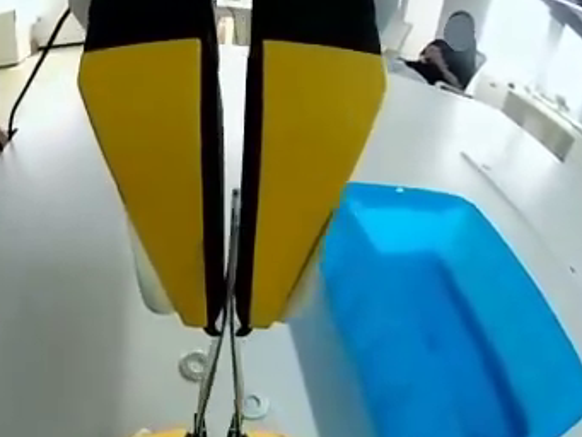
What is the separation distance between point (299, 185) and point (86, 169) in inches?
10.36

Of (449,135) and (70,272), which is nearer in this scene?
(70,272)

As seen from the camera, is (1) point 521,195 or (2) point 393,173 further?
(1) point 521,195

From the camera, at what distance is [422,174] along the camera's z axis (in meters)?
0.383

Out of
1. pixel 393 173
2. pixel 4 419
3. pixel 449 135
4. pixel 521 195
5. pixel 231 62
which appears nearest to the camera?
pixel 4 419

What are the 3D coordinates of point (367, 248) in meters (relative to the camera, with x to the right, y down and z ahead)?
(0.036, 0.013, 0.167)

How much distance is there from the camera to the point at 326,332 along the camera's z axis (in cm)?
18.6

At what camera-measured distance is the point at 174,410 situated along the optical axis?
0.131m

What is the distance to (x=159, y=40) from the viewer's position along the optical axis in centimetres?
5.1

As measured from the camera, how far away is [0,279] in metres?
0.156

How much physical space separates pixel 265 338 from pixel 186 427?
61mm

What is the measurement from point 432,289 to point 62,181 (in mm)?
283

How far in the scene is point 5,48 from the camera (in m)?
2.669

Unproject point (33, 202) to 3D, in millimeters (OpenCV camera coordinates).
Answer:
(-183, -18, 213)

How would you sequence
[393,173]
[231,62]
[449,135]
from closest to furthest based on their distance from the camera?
[393,173]
[449,135]
[231,62]

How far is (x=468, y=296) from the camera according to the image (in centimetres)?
22.8

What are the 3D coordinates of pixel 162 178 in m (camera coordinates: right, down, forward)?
(-0.019, -0.006, 0.052)

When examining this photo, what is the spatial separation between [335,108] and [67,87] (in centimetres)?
50.1

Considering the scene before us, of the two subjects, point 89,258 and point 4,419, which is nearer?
point 4,419

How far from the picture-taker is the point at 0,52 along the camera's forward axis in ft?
8.699

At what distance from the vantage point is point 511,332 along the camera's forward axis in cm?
19.0

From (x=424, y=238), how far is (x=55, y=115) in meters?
0.387

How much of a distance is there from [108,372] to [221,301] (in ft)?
0.381
